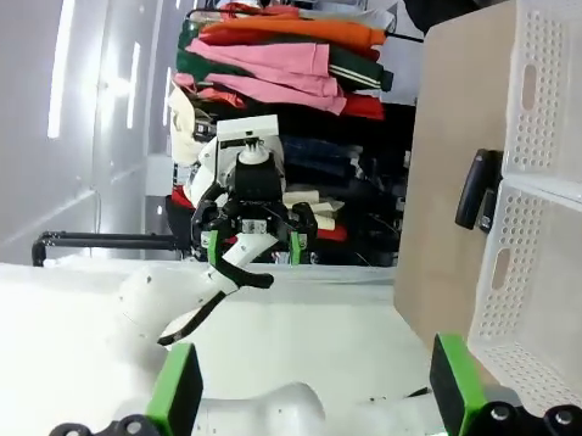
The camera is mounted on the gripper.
Behind the spot at pixel x=508, y=40, at a greater camera distance, sits the spot at pixel x=326, y=37, by 115 centimeters.
Along the optical axis, the spot at pixel x=431, y=122 lies beyond the stapler at x=477, y=191 by 23 centimeters.
Measured from the camera, the spot at pixel x=231, y=130 is 55 centimeters away.
